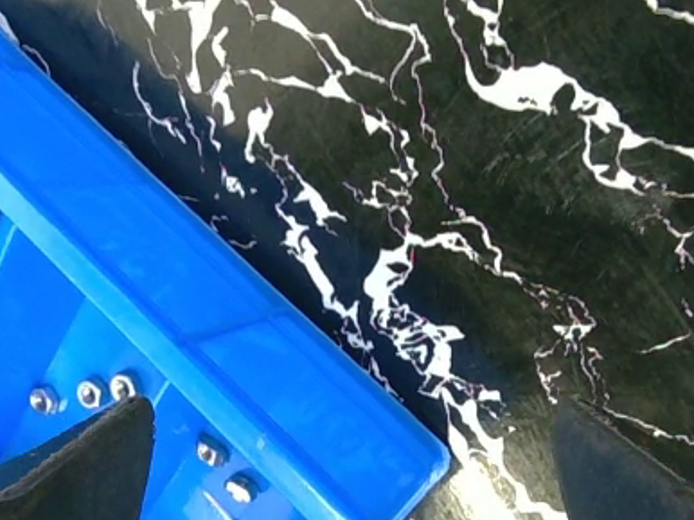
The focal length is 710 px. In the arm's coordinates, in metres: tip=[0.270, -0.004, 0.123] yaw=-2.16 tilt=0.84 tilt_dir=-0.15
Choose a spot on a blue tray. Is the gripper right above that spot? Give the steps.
Blue tray: at (281, 344)
Going straight down, the gripper lands at: (487, 341)
Offset right in the image ≈ -0.065 m
Offset up in the image ≈ 0.000 m
Image right, in the arm's axes = (cos(yaw), sin(yaw)) = (cos(-2.16), sin(-2.16)) = (-0.556, -0.831)
Image up, in the arm's axes = (-sin(yaw), cos(yaw)) = (0.831, -0.556)
Move = offset right × image right + offset up × image up = -0.065 × (-0.556, -0.831) + 0.000 × (0.831, -0.556) = (0.036, 0.054) m
Target = tip + move = (0.270, -0.004) + (0.036, 0.054) = (0.306, 0.050) m
Distance to move = √(0.036² + 0.054²) = 0.065 m
Lined up (within 0.02 m)? 0.065 ≥ 0.02, so no
